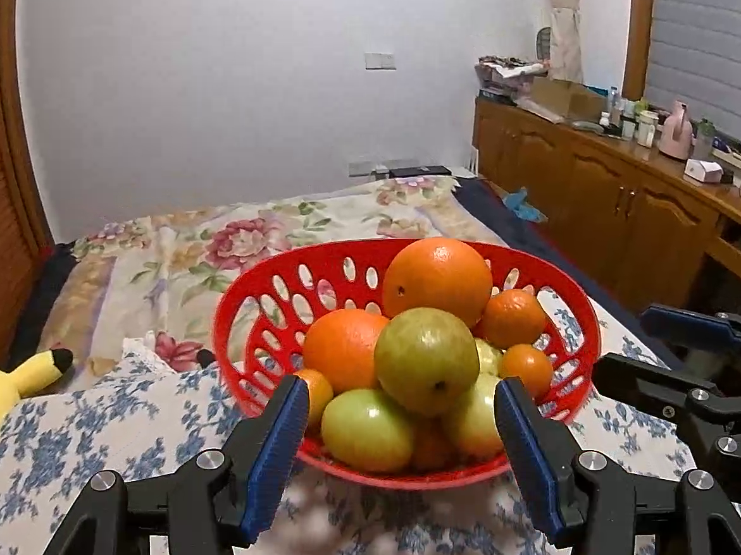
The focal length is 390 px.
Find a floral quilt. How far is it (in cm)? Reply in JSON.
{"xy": [215, 246], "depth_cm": 98.9}
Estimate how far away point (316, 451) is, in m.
0.205
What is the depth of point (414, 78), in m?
1.861
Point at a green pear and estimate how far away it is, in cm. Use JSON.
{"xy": [427, 360], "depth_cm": 19.2}
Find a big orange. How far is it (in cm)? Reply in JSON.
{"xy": [438, 281], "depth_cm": 26.4}
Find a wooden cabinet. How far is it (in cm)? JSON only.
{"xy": [631, 211], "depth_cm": 126.3}
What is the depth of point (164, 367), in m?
0.597
